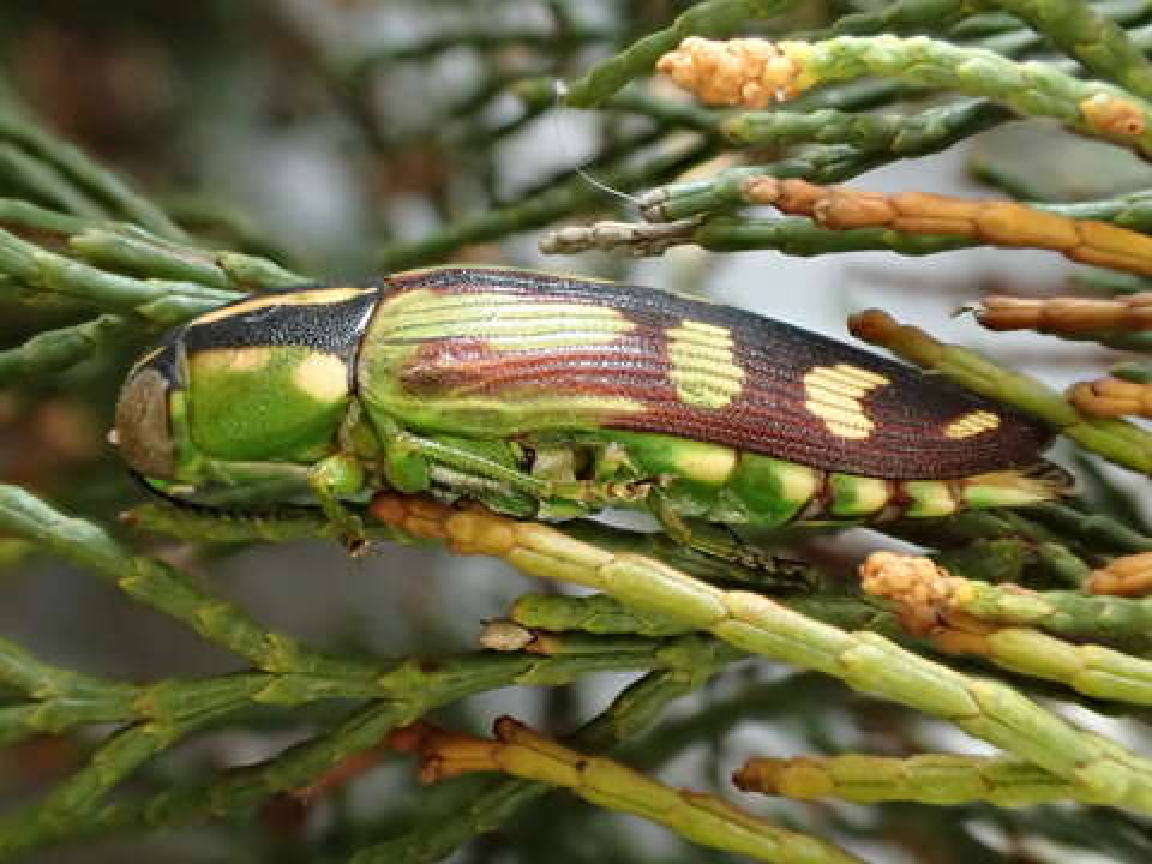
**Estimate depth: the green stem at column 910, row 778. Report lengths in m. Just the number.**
0.053

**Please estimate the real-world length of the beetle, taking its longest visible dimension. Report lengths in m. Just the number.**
0.024

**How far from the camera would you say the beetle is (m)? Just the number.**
0.056

